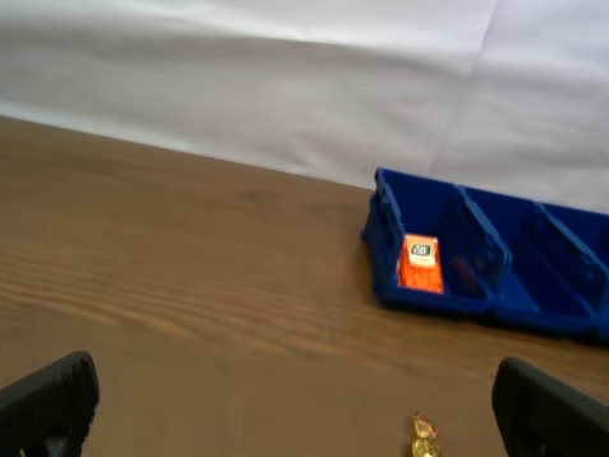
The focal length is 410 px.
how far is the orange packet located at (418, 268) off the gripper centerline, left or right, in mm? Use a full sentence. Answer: The left/right gap between the gripper fingers and the orange packet located at (418, 268) measures 106 mm right.
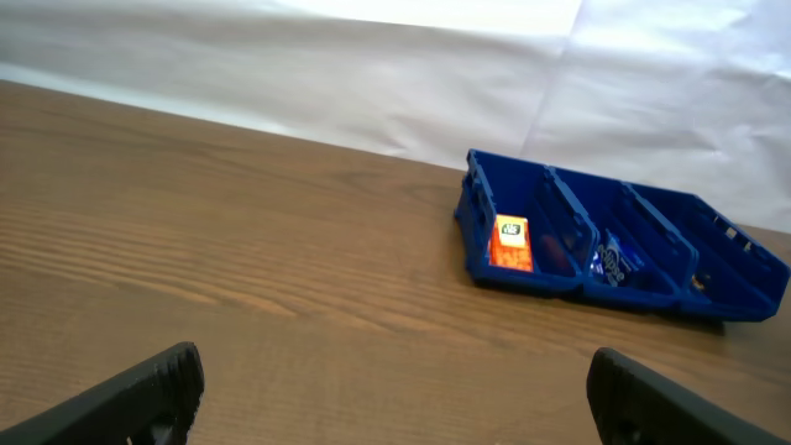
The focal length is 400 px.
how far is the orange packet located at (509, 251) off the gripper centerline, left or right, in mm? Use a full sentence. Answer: The left/right gap between the gripper fingers and the orange packet located at (509, 251) measures 101 mm right.
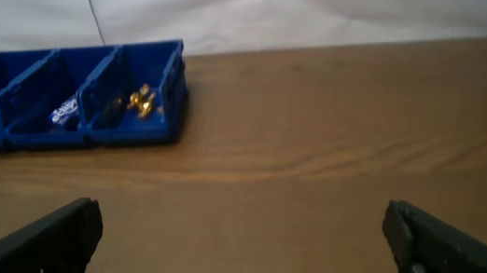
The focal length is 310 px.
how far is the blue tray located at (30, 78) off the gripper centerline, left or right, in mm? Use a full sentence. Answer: The left/right gap between the gripper fingers and the blue tray located at (30, 78) measures 288 mm left.
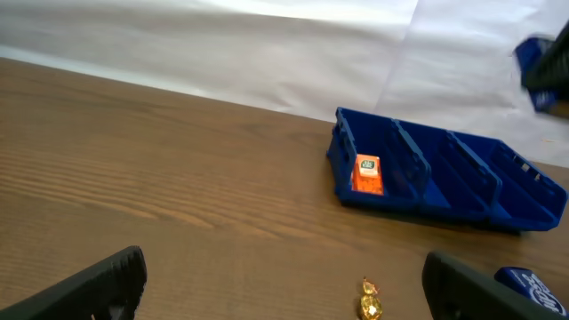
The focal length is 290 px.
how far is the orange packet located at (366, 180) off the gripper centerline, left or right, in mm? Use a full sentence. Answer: The left/right gap between the gripper fingers and the orange packet located at (366, 180) measures 101 mm right.
